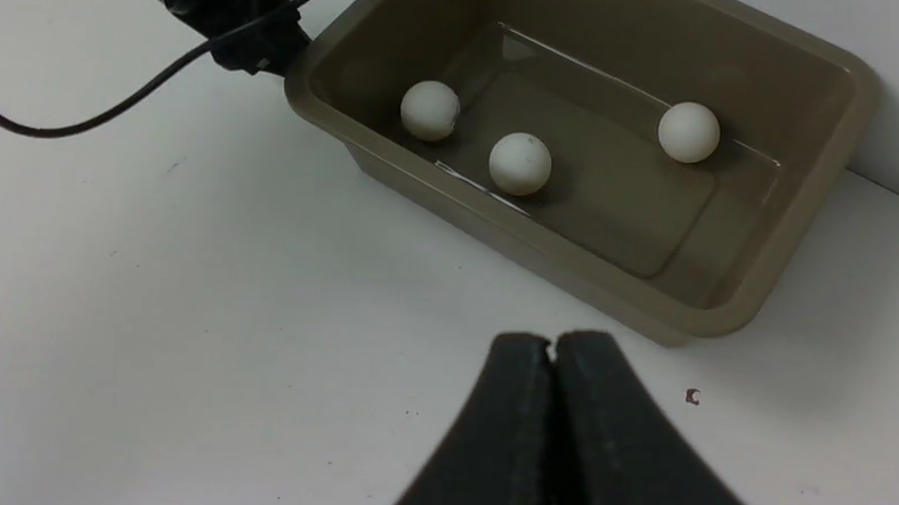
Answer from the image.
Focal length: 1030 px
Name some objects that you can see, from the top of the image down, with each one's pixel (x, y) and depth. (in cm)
- white ball: [430, 110]; 69.2 cm
- white ball: [688, 132]; 67.9 cm
- white ball: [520, 164]; 66.0 cm

